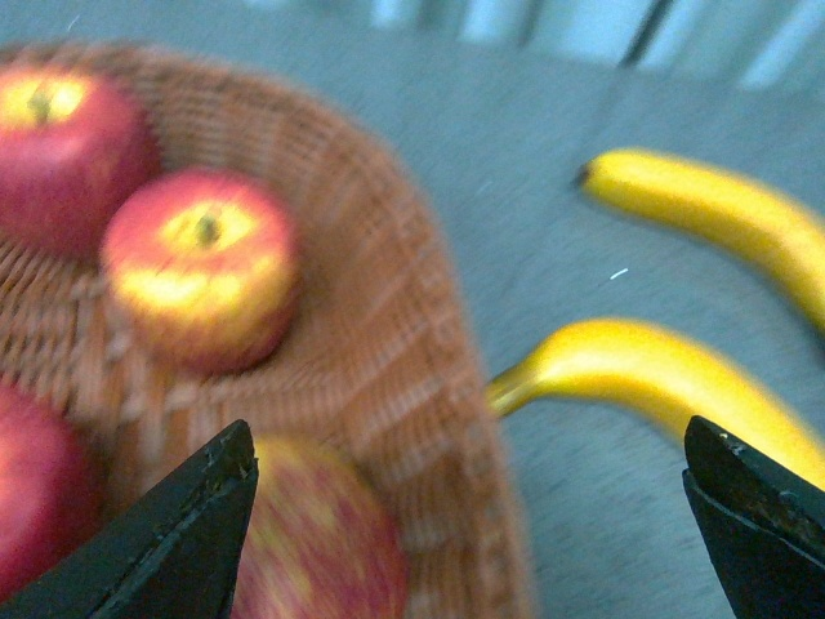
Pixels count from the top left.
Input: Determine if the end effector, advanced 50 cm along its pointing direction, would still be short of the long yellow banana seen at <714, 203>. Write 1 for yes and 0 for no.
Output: 0
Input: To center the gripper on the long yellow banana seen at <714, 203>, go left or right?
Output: Right
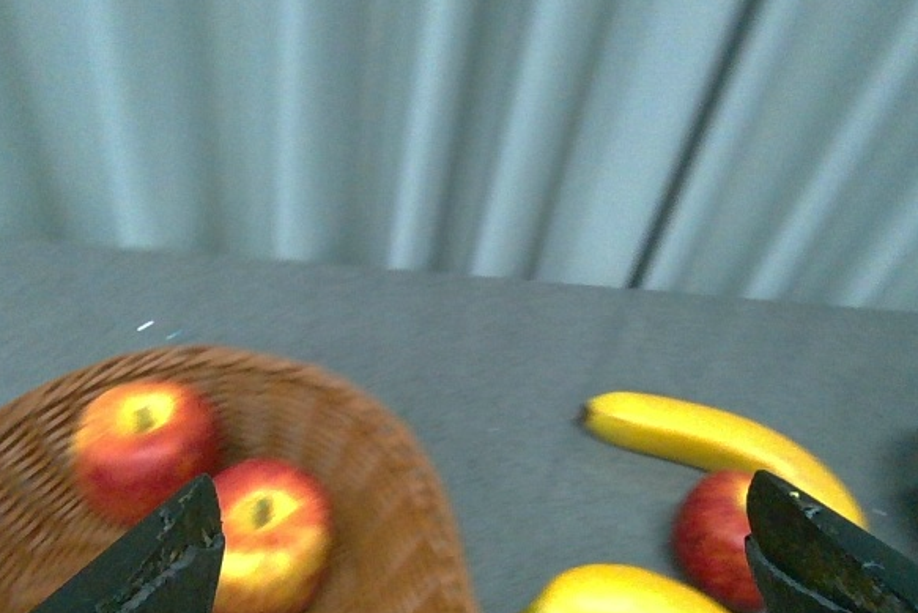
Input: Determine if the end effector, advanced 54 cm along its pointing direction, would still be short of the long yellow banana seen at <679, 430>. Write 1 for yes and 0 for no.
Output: 0
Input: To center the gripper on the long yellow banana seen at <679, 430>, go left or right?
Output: Right
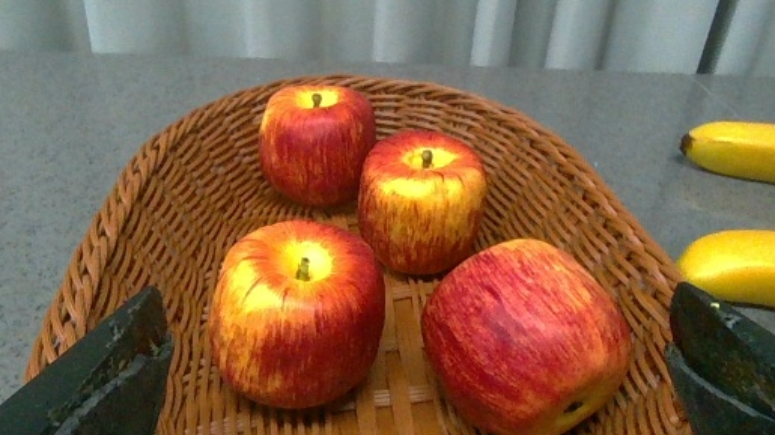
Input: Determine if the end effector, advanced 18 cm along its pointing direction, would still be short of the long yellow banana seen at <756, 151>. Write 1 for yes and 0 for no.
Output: 1
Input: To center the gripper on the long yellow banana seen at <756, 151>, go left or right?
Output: Right
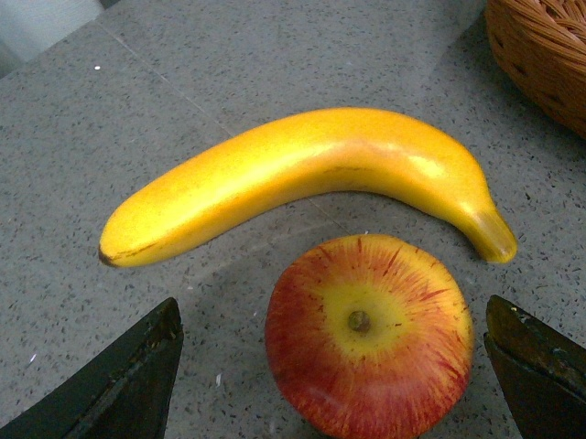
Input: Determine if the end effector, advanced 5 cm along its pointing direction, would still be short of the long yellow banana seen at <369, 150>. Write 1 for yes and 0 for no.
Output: 1
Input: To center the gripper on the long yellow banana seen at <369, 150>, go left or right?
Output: Right
